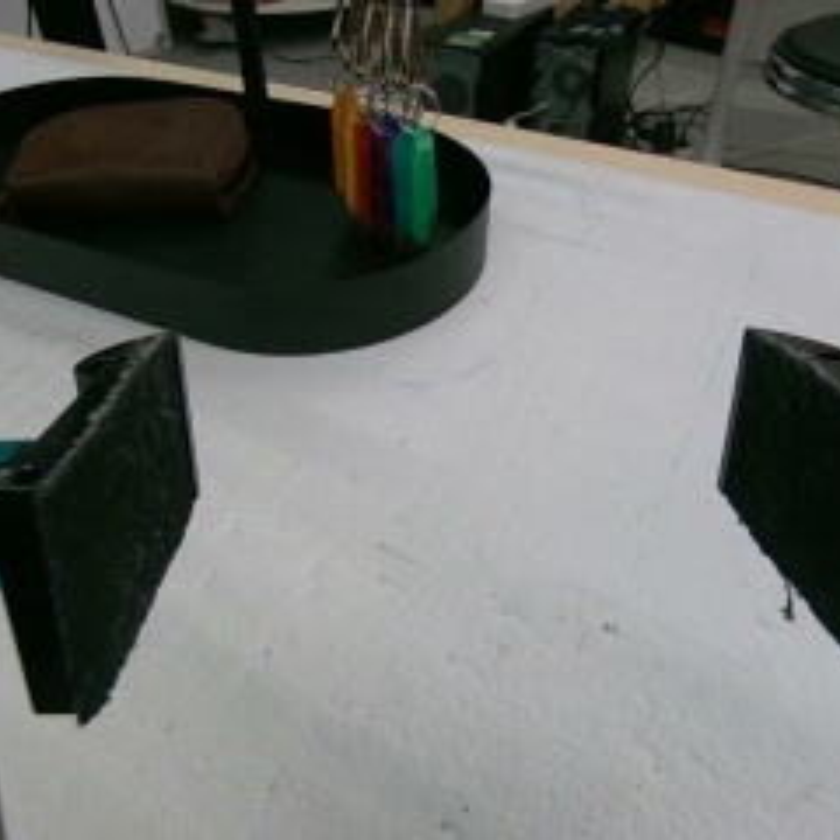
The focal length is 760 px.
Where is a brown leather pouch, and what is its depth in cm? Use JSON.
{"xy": [131, 155], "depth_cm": 34.8}
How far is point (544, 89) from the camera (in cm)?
163.2
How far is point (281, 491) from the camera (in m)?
0.229
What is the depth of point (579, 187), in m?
0.375
